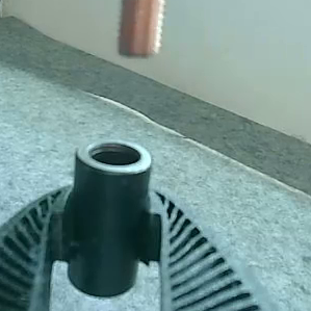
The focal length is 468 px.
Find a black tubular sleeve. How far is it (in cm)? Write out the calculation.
Pixel: (110, 213)
Edge pixels: (104, 297), (108, 142)
Apparent size = sqrt((108 - 104)^2 + (297 - 142)^2) = 155 px
True size: about 4.0 cm
Depth = focal length * true size / apparent size = 468 * 4.0 / 155 = 12.1 cm
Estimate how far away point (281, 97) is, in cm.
50.2
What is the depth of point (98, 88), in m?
0.563
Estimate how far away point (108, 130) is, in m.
0.469
